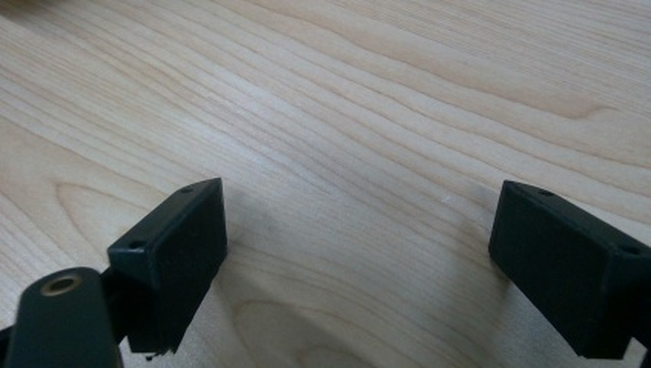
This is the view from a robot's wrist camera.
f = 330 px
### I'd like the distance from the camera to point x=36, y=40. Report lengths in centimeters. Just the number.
14.7

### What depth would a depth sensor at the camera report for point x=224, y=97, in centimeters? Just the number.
13.1

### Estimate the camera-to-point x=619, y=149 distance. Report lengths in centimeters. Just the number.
11.8

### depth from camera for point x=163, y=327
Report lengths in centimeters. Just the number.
6.4

